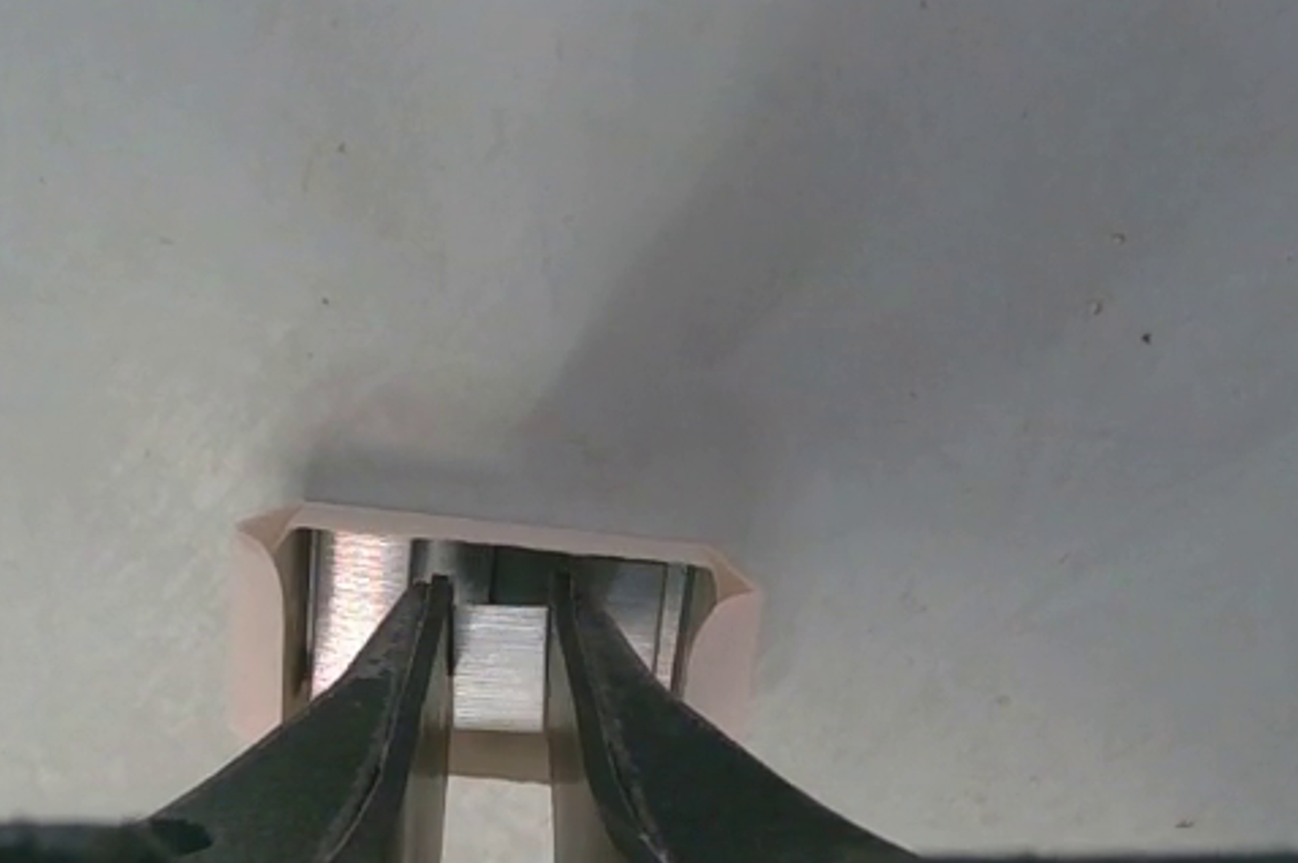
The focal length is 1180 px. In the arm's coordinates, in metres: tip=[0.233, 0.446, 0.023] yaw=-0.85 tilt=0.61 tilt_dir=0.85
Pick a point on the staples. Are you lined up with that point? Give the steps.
Staples: at (503, 671)
Where the gripper would land if it went straight down: (500, 601)
Offset right in the image ≈ 0.001 m
Offset up in the image ≈ -0.010 m
Image right, in the arm's axes = (cos(yaw), sin(yaw)) = (cos(-0.85), sin(-0.85)) = (0.660, -0.751)
Image up, in the arm's axes = (-sin(yaw), cos(yaw)) = (0.751, 0.660)
Move = offset right × image right + offset up × image up = 0.001 × (0.660, -0.751) + (-0.010) × (0.751, 0.660) = (-0.007, -0.007) m
Target = tip + move = (0.233, 0.446) + (-0.007, -0.007) = (0.226, 0.439) m
Distance to move = √((-0.007)² + (-0.007)²) = 0.010 m
Lined up (within 0.02 m)? 0.010 < 0.02, so yes
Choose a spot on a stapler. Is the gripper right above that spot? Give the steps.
Stapler: at (514, 533)
Where the gripper would land if it went straight down: (500, 601)
Offset right in the image ≈ 0.002 m
Offset up in the image ≈ 0.009 m
Image right, in the arm's axes = (cos(yaw), sin(yaw)) = (cos(-0.85), sin(-0.85)) = (0.660, -0.751)
Image up, in the arm's axes = (-sin(yaw), cos(yaw)) = (0.751, 0.660)
Move = offset right × image right + offset up × image up = 0.002 × (0.660, -0.751) + 0.009 × (0.751, 0.660) = (0.008, 0.004) m
Target = tip + move = (0.233, 0.446) + (0.008, 0.004) = (0.241, 0.450) m
Distance to move = √(0.008² + 0.004²) = 0.009 m
Lined up (within 0.02 m)? 0.009 < 0.02, so yes
